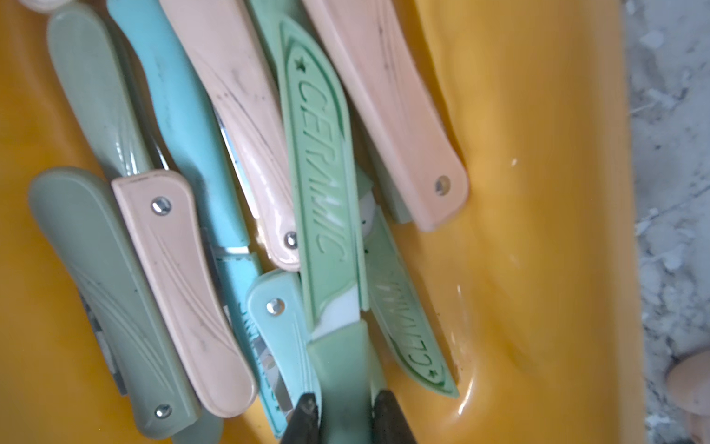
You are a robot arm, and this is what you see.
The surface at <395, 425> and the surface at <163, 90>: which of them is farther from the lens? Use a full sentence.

Looking at the surface at <395, 425> and the surface at <163, 90>, the one further back is the surface at <163, 90>.

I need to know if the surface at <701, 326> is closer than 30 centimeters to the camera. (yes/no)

Yes.

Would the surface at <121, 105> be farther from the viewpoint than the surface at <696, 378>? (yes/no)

No.

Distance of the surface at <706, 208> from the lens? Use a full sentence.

From the lens, the surface at <706, 208> is about 12.6 centimeters away.

